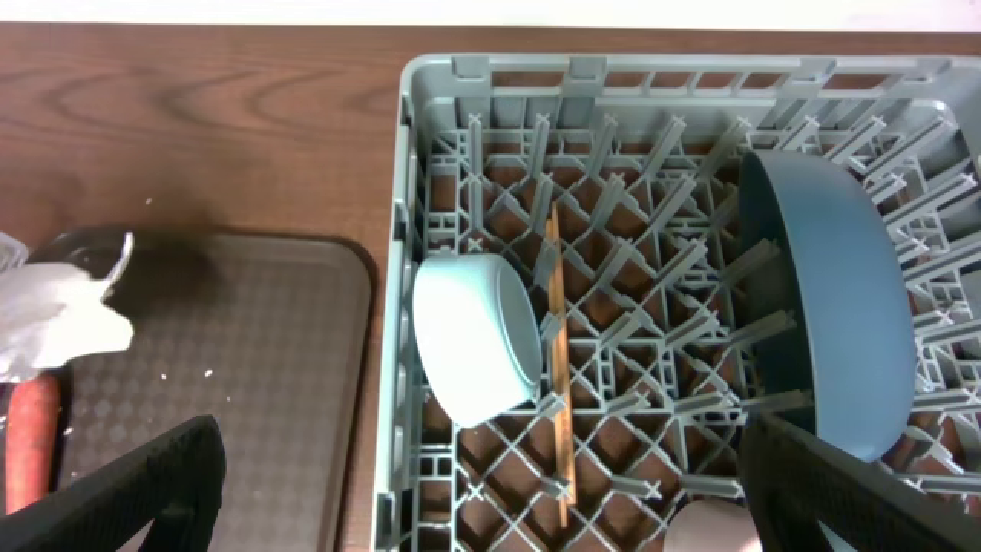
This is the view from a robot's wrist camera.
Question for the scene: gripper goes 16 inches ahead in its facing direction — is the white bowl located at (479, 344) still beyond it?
no

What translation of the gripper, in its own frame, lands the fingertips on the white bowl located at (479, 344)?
left: 0.2 inches, down: 3.5 inches, forward: 7.0 inches

